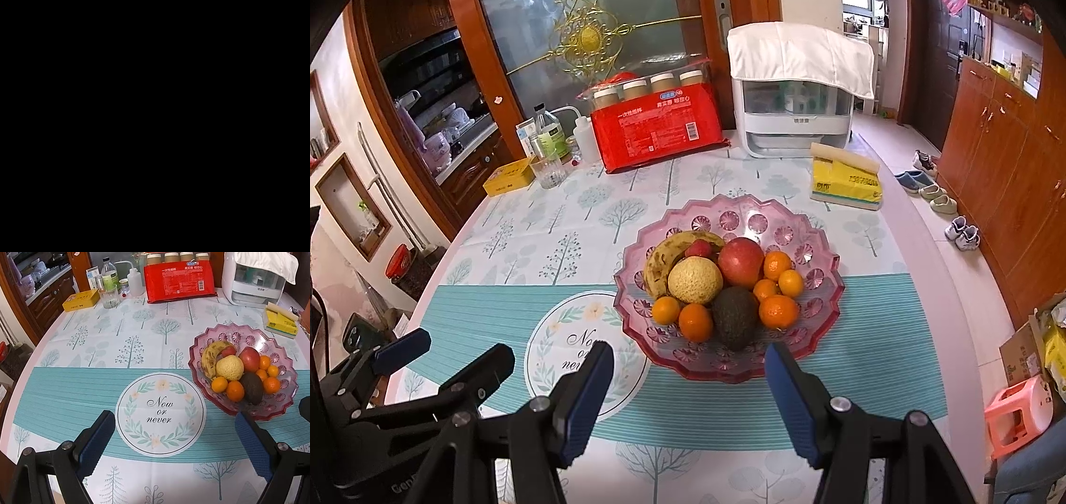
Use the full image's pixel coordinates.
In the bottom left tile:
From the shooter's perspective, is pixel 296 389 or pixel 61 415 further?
pixel 61 415

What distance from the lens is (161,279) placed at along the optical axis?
20.32 inches

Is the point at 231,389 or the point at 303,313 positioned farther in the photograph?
the point at 303,313

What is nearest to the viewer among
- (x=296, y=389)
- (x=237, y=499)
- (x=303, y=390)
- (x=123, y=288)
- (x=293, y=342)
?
(x=237, y=499)

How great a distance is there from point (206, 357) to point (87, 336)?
422 mm

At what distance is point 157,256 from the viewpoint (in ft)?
1.543

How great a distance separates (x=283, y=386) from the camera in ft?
0.935

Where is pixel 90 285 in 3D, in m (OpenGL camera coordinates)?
(-0.353, 0.471, -0.682)

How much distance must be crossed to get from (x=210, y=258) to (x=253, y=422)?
678 mm

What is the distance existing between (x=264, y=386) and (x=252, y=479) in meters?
0.205

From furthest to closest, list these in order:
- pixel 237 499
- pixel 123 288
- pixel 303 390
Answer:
pixel 123 288, pixel 303 390, pixel 237 499

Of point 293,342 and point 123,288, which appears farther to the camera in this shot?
point 123,288

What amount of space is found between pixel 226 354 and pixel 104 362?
1.087 ft

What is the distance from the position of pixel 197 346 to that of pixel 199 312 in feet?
0.808

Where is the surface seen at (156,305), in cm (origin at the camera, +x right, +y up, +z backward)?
(-0.1, 28.4, -58.4)

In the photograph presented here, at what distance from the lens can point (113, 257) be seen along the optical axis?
606 millimetres

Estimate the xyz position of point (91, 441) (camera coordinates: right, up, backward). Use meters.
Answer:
(-0.038, -0.037, -0.084)

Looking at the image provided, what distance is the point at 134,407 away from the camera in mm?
361

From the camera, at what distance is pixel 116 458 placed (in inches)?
11.78

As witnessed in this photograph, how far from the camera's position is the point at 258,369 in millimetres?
326

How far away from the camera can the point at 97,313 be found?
60.8cm

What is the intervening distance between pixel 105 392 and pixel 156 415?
0.144 metres

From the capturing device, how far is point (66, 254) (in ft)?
4.416
